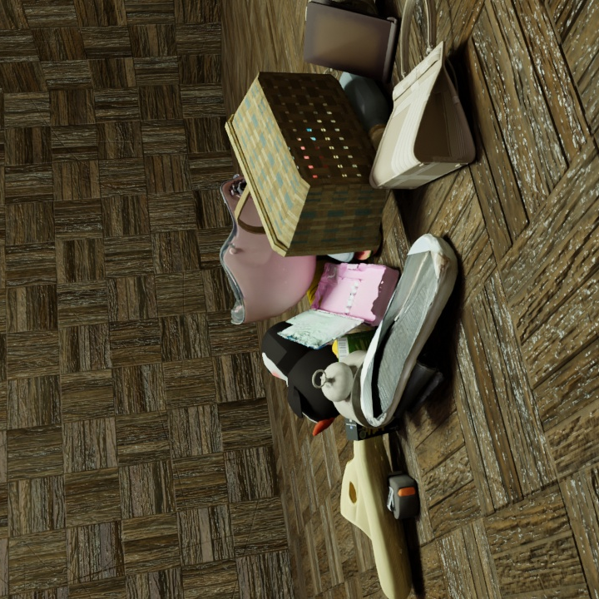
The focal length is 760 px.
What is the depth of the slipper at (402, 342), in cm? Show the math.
Edge pixels: (443, 239), (367, 422)
Real size across the line of sight: about 23.0 cm
Size in pixels = sqrt((443 - 367)^2 + (422 - 239)^2) = 198 px
Depth = focal length * real size / size in pixels = 760 * 23.0 / 198 = 88.3 cm
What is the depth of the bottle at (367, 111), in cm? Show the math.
Edge pixels: (342, 72), (379, 142)
Real size across the line of sight: about 10.3 cm
Size in pixels = sqrt((379 - 342)^2 + (142 - 72)^2) = 79 px
Depth = focal length * real size / size in pixels = 760 * 10.3 / 79 = 99.1 cm
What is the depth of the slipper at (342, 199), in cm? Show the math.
Edge pixels: (329, 124), (329, 255)
Real size across the line of sight: about 20.2 cm
Size in pixels = 255 - 124 = 131 px
Depth = focal length * real size / size in pixels = 760 * 20.2 / 131 = 117.2 cm
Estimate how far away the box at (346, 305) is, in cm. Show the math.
Edge pixels: (373, 264), (314, 349)
Real size across the line of sight: about 15.0 cm
Size in pixels = sqrt((373 - 314)^2 + (349 - 264)^2) = 103 px
Depth = focal length * real size / size in pixels = 760 * 15.0 / 103 = 110.7 cm
